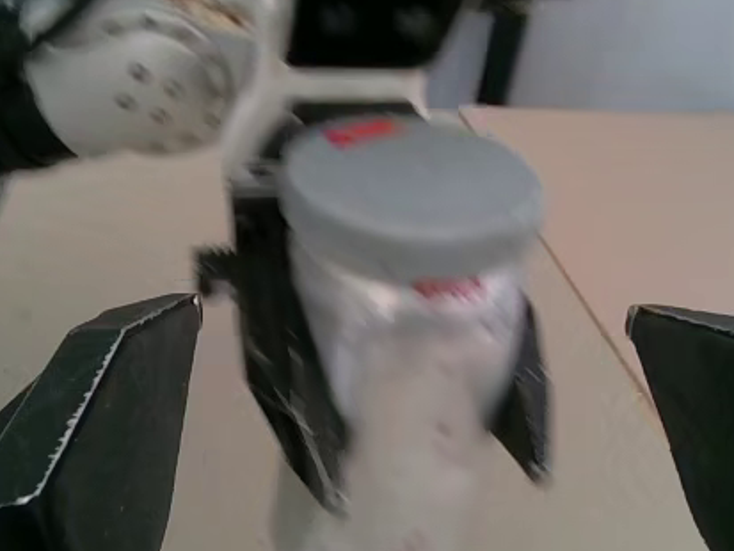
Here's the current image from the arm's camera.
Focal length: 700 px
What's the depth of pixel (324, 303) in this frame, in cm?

roughly 12.4 centimeters

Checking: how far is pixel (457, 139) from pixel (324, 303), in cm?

roughly 4.7 centimeters

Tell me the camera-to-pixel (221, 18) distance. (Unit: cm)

roughly 22.5 centimeters

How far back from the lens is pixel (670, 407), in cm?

roughly 9.4 centimeters

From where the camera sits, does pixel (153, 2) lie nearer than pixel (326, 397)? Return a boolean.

false

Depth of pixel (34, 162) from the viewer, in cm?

roughly 25.0 centimeters

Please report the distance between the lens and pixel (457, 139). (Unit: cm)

roughly 14.6 centimeters

